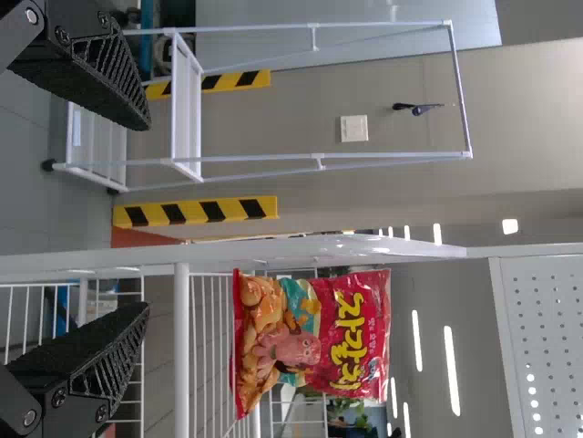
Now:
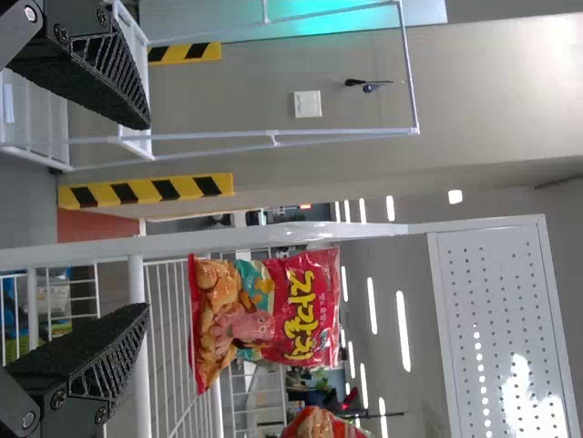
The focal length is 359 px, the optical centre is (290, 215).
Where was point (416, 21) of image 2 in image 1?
[468, 45]
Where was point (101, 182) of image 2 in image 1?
[153, 202]
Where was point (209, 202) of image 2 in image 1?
[253, 224]
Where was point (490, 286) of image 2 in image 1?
[565, 321]
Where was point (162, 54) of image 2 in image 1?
[215, 82]
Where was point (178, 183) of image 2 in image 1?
[225, 205]
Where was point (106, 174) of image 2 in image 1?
[157, 195]
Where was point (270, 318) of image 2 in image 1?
[315, 341]
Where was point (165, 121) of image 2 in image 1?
[214, 145]
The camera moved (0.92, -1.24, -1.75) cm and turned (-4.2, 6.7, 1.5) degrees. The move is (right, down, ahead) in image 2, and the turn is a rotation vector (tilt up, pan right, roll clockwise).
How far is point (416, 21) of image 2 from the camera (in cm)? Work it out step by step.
Match in image 1: (468, 45)
Lens distortion: small
Without the rotation = (468, 45) rotated by (4.2, -6.7, -1.5) degrees = (419, 17)
Parallax in y = 17 - 21 = -4 px, too small to triangulate
Depth by eye ≈ 165.4 cm
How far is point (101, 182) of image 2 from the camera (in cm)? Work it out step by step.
Match in image 1: (153, 202)
Lens distortion: small
Without the rotation = (153, 202) rotated by (4.2, -6.7, -1.5) degrees = (101, 178)
Parallax in y = 178 - 182 = -4 px, too small to triangulate
Depth by eye ≈ 157.9 cm
